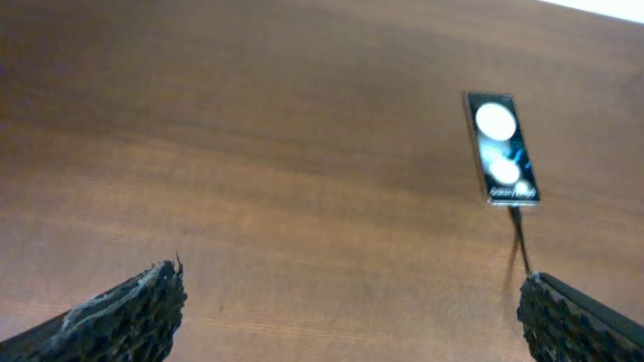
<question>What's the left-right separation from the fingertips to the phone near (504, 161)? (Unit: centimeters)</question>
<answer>It's 18.7 centimeters to the right.</answer>
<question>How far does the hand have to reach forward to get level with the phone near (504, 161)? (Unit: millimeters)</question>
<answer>Roughly 349 millimeters ahead of the tips.</answer>
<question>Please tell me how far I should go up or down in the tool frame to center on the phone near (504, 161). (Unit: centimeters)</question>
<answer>It's 13.5 centimeters down in the gripper's frame.</answer>
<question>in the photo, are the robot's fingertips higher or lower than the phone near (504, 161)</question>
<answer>The robot's fingertips are lower in the photo.</answer>
